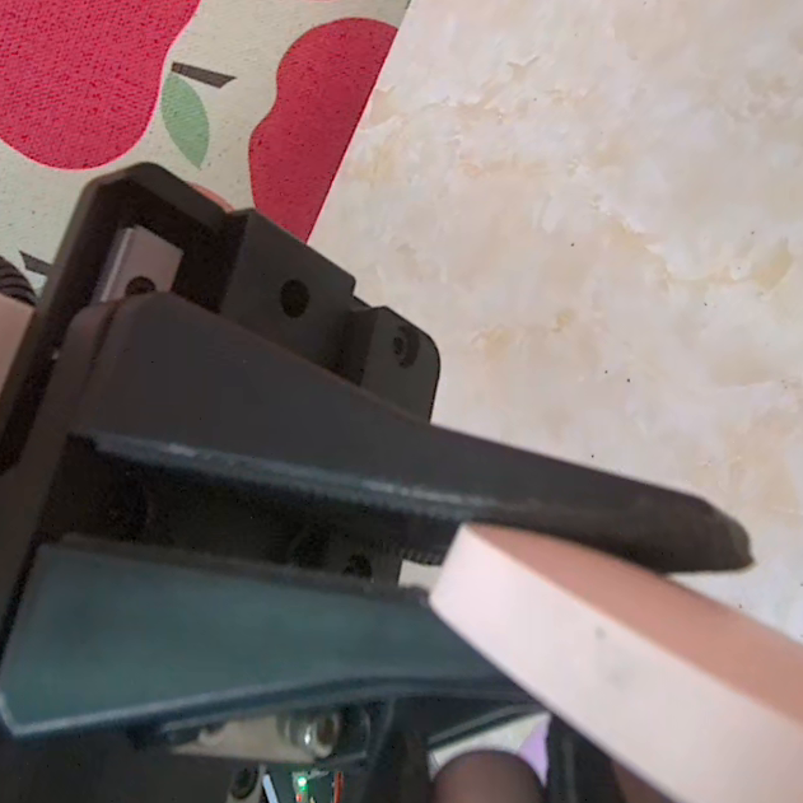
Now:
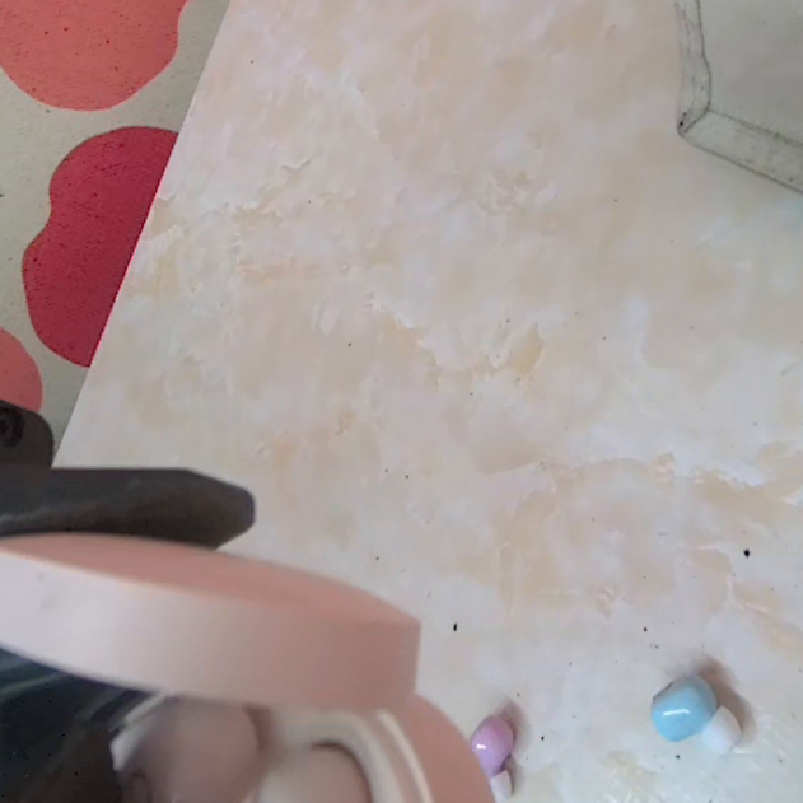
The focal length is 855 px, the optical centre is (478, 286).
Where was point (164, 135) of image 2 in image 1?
[383, 27]
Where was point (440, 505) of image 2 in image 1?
[665, 413]
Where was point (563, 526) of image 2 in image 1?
out of view
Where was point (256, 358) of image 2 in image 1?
[472, 251]
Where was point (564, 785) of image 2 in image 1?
hidden
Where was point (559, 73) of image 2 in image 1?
out of view
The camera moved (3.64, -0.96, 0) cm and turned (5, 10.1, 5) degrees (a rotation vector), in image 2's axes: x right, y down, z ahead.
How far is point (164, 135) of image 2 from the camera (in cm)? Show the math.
Match in image 1: (383, 27)
Lens distortion: small, but non-square pixels can throw off triangulation
Depth by eye: about 67.5 cm
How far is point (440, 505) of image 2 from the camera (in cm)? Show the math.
Match in image 1: (665, 413)
Lens distortion: small, but non-square pixels can throw off triangulation
Depth by eye: about 36.8 cm
